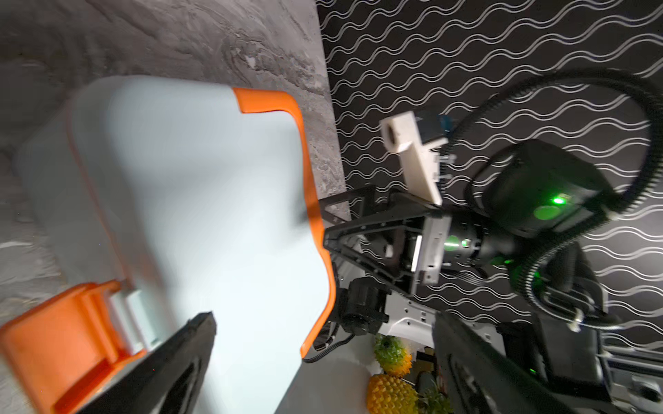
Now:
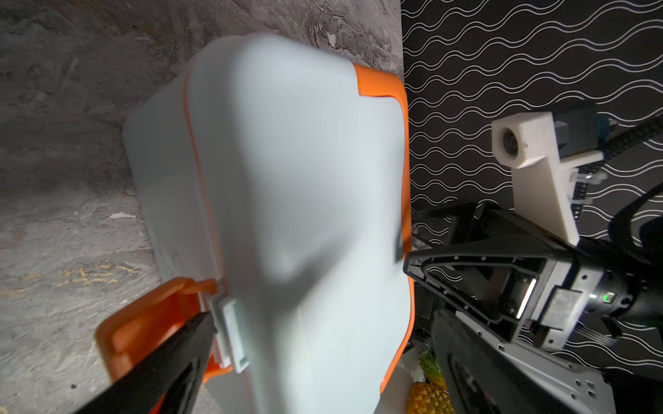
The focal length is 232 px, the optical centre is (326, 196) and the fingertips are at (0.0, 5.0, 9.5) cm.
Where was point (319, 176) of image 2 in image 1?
[204, 182]
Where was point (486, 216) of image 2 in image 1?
[393, 195]
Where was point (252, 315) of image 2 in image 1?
[157, 300]
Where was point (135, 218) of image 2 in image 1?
[31, 245]
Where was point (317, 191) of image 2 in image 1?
[204, 194]
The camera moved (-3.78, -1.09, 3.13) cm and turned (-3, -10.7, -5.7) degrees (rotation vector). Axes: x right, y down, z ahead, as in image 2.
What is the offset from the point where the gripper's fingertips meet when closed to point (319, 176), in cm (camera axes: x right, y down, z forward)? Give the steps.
In image 1: (204, 182)
Lens distortion: small
Corrected for the turn = (204, 182) rotated by (3, 10.7, 5.7) degrees = (257, 162)
Parallax in x = 257 − 319 = -62 px
Pixels from centre = 257 − 326 = -69 px
Depth = (focal length × move right − pixels from centre × move ahead) ÷ parallax = (232 × (-3.78) − (-69) × 3.13) ÷ (-62) = (-876.96 − (-215.97)) ÷ (-62) = -660.99 ÷ (-62) = 10.7 cm
Right of the camera = (x − centre x) × depth ÷ focal length = (319 − 326) × 10.7 ÷ 232 = -0.3 cm
Down from the camera = (y − centre y) × depth ÷ focal length = (176 − 196) × 10.7 ÷ 232 = -0.9 cm
From the fingertips = (right, down, depth) − fingertips = (-0.3, -0.9, 10.7) − (0.0, 5.0, 9.5) = (-0.3, -5.9, 1.2) cm
Would the fingertips close on that exact spot? no
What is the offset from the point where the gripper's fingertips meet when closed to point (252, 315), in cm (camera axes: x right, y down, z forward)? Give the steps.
In image 1: (157, 300)
Lens distortion: small
Corrected for the turn = (157, 300) rotated by (3, 10.7, 5.7) degrees = (211, 263)
Parallax in y = 263 − 315 = -52 px
Pixels from centre = 263 − 196 = 67 px
Depth = (focal length × move down − pixels from centre × move ahead) ÷ parallax = (232 × (-1.09) − 67 × 3.13) ÷ (-52) = (-252.88 − 209.71) ÷ (-52) = -462.59 ÷ (-52) = 8.9 cm
Right of the camera ≈ -2.8 cm
Down from the camera ≈ 4.3 cm
From the fingertips = (right, down, depth) − fingertips = (-2.8, 4.3, 8.9) − (0.0, 5.0, 9.5) = (-2.8, -0.7, -0.6) cm
Would the fingertips close on that exact spot? maybe
